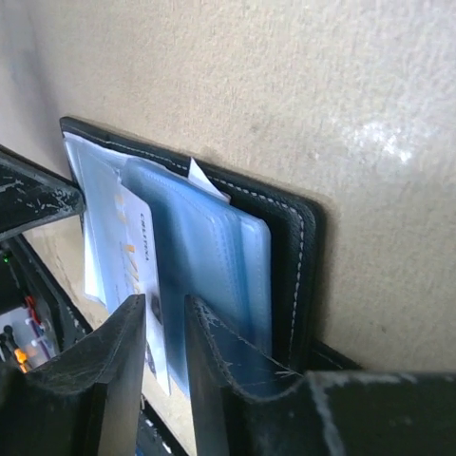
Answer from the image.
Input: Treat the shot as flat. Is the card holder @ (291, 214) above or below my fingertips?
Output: above
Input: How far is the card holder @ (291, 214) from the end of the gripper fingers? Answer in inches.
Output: 2.6 inches
